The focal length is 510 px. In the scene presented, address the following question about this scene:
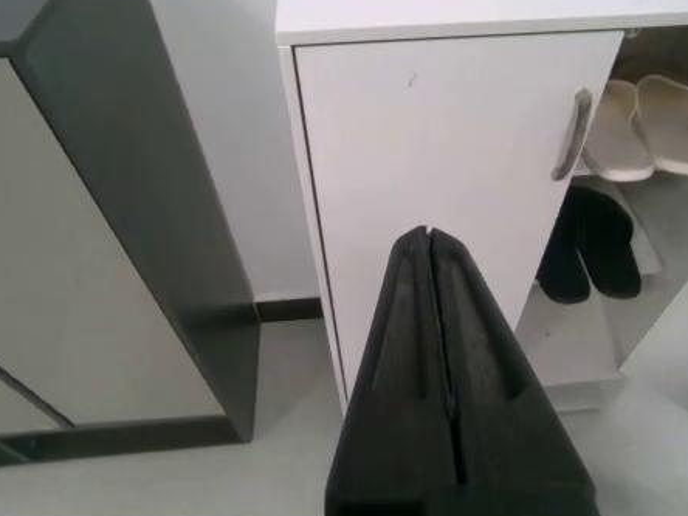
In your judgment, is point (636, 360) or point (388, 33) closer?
point (388, 33)

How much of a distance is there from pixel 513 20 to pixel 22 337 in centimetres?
56.6

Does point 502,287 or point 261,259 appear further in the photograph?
point 261,259

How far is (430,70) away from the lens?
13.40 inches

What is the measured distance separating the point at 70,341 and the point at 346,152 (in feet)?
1.29

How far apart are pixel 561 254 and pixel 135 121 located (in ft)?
1.70

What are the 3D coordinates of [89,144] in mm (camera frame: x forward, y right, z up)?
(411, -194, 87)

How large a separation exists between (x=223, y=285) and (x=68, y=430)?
0.30 m

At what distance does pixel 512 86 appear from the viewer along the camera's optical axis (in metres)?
0.35

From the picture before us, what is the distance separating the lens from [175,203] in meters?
0.59

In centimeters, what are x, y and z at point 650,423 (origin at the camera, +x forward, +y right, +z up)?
(82.2, 52.1, -28.3)

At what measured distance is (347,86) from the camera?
348 mm

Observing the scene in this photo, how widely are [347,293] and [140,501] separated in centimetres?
54.8

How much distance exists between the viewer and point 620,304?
75.2 cm

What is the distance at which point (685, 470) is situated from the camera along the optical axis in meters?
0.78

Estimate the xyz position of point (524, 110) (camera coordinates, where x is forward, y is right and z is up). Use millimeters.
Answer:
(370, 134, 109)

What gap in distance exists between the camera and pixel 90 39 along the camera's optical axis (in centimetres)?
42.3

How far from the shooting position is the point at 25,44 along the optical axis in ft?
1.12

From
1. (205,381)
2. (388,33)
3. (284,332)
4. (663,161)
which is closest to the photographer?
(388,33)

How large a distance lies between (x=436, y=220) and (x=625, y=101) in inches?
10.38

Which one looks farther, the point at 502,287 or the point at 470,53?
the point at 502,287

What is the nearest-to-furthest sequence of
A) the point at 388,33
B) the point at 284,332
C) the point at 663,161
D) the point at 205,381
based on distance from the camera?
the point at 388,33, the point at 663,161, the point at 205,381, the point at 284,332

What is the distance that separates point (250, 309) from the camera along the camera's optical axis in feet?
3.08
